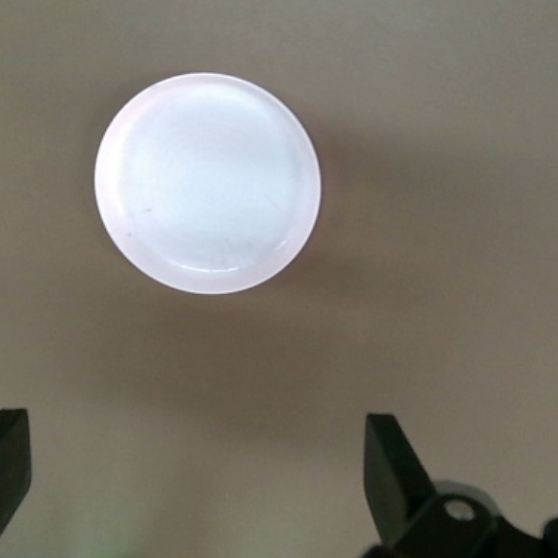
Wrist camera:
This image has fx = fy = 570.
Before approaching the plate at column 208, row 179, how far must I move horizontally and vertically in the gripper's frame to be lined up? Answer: 12 millimeters to the left and 56 millimeters up
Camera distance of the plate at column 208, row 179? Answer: 480 millimeters
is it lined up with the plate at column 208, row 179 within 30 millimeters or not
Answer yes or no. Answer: no
